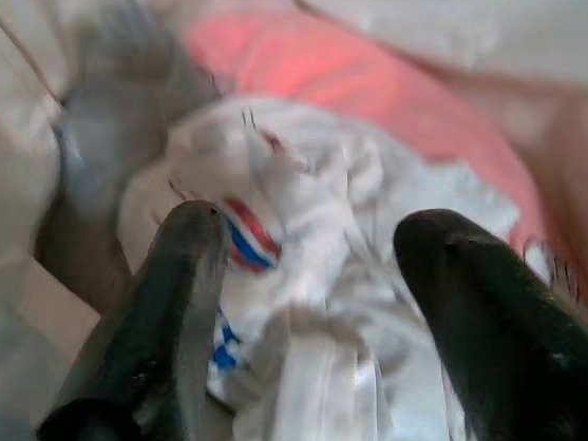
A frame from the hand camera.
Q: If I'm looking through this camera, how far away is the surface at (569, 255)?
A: 27.4 cm
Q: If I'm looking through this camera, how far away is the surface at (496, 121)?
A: 27.6 cm
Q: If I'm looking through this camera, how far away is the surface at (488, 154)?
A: 27.6 cm
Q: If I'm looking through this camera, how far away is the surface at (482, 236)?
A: 8.2 cm
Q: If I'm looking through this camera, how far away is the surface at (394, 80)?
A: 27.8 cm
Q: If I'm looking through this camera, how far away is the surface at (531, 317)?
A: 6.3 cm
